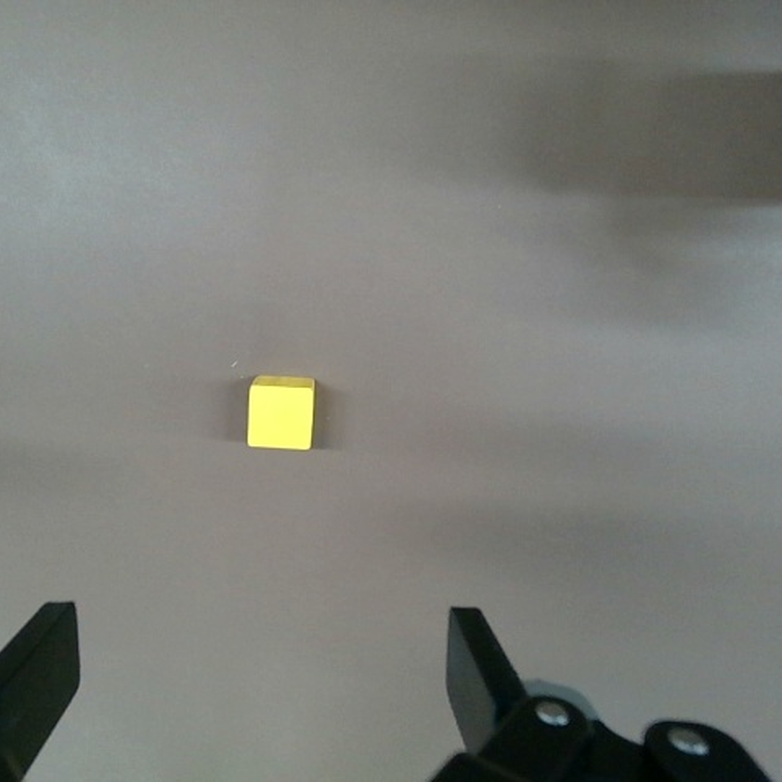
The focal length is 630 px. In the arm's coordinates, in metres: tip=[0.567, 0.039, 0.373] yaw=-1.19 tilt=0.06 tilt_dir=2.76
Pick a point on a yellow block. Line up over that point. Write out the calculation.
Yellow block: pixel (279, 399)
Spot straight below the gripper: (310, 403)
Offset right in the picture ≈ -0.024 m
Offset up in the picture ≈ 0.003 m
Picture right, in the arm's axes = (cos(yaw), sin(yaw)) = (cos(-1.19), sin(-1.19)) = (0.372, -0.928)
Picture up, in the arm's axes = (-sin(yaw), cos(yaw)) = (0.928, 0.372)
Move = offset right · picture right + offset up · picture up = -0.024 · (0.372, -0.928) + 0.003 · (0.928, 0.372) = (-0.006, 0.023) m
Goal = tip + move = (0.567, 0.039) + (-0.006, 0.023) = (0.561, 0.062) m
Length of the move = √((-0.006)² + 0.023²) = 0.024 m
Lined up before the move (within 0.02 m)? 0.024 ≥ 0.02, so no
